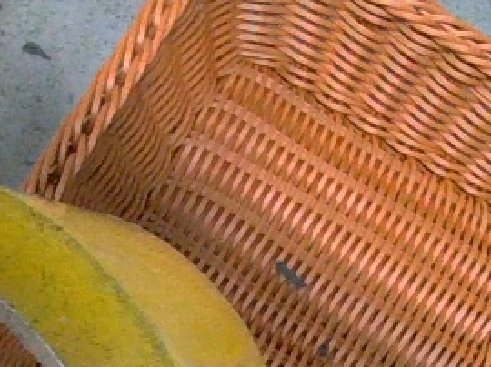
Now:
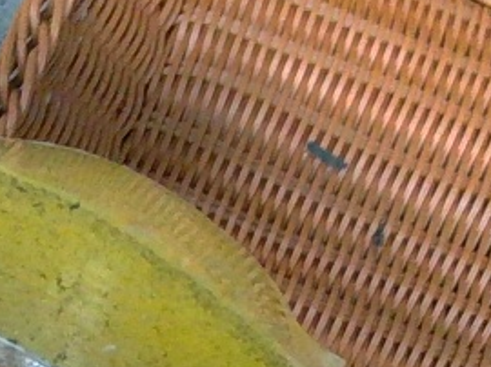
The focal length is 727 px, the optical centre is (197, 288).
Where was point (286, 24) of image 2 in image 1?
[273, 161]
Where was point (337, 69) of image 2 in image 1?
[309, 205]
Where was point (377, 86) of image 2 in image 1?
[339, 224]
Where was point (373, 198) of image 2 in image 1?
[324, 316]
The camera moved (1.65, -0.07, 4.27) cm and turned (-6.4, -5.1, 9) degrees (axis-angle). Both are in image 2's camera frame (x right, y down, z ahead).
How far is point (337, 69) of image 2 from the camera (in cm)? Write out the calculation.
Same point in image 1: (309, 205)
Lens distortion: small
Without the rotation = (309, 205) rotated by (6.4, 5.1, -9) degrees = (358, 97)
Disparity in y = 97 - 69 = 28 px
Pixels from centre = 97 - 288 = -191 px
Depth = (focal length * move down - pixels from centre * move ahead) / disparity = (727 * (-0.07) - (-191) * 4.27) / 28 = (-50.89 - (-815.57)) / 28 = 764.68 / 28 = 27.3 cm
